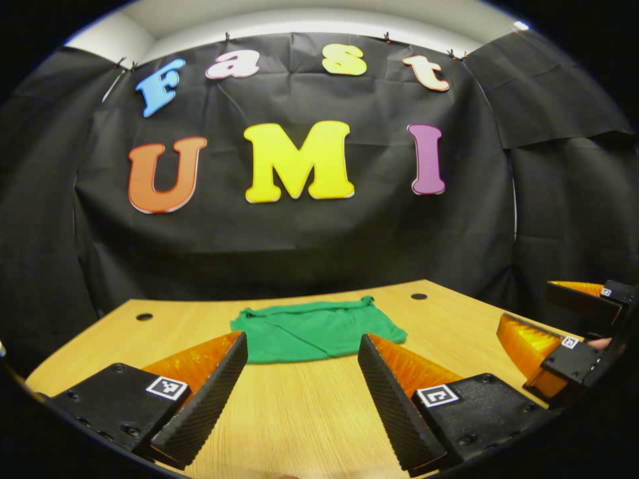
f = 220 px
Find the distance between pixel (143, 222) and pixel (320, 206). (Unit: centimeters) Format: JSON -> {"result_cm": 57.2}
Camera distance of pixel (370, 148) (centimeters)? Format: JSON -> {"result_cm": 62.5}
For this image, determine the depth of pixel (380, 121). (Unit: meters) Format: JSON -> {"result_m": 0.617}
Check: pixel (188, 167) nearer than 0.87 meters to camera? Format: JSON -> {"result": true}
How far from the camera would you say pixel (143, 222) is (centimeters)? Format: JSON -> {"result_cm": 50.5}
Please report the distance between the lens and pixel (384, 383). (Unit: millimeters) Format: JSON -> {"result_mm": 75}
